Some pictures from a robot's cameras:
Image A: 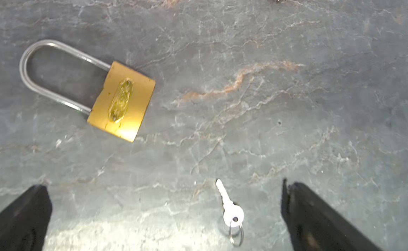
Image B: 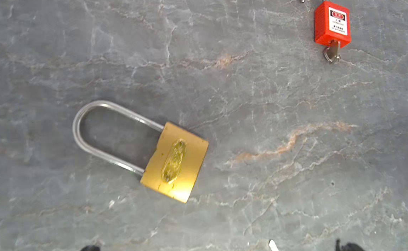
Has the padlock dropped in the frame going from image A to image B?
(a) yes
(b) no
(a)
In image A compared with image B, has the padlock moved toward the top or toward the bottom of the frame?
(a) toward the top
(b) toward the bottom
(a)
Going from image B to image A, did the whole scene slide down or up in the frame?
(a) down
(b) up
(b)
